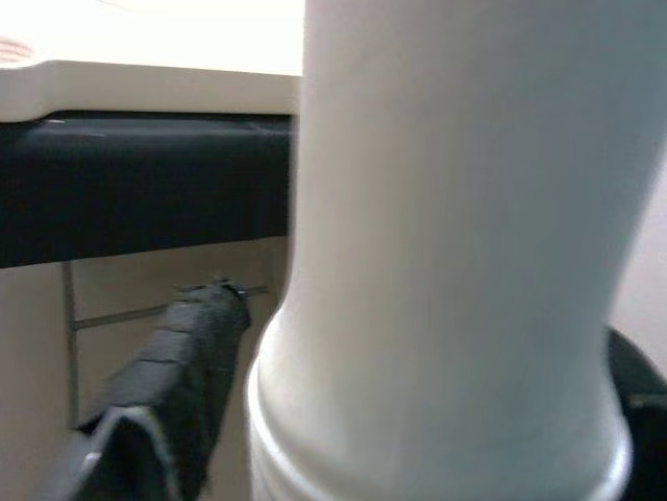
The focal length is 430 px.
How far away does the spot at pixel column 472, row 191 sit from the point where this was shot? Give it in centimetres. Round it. 5
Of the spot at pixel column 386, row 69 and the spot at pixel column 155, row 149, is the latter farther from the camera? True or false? true
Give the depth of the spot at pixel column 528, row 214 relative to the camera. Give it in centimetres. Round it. 5
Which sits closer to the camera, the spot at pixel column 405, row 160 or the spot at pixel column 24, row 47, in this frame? spot at pixel column 405, row 160
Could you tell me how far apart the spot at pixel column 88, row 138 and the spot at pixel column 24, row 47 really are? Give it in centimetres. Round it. 6
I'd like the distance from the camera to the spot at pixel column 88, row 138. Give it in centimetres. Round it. 25
